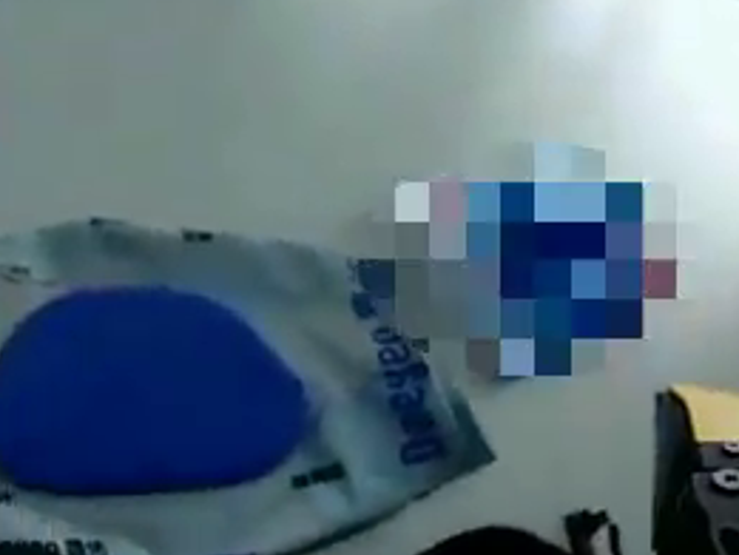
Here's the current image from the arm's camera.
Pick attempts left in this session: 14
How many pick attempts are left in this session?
14 attempts
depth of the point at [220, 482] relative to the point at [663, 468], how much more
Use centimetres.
7.7
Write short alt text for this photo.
Packet with a blue rounded shape beside a pixelated area
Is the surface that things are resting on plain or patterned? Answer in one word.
Plain
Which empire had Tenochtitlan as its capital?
The Aztec Empire
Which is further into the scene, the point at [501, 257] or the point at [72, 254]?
point at [501, 257]
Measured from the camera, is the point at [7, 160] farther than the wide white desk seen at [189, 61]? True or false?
False.
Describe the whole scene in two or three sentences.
A pale, plain surface holds a crinkled, light-coloured packet with printed lettering and a large blue rounded shape. Beside it is something hidden by coarse pixelation, mostly in blues and greys. Part of a black device with metal screws shows at the lower right edge, and bright light falls from the upper right.
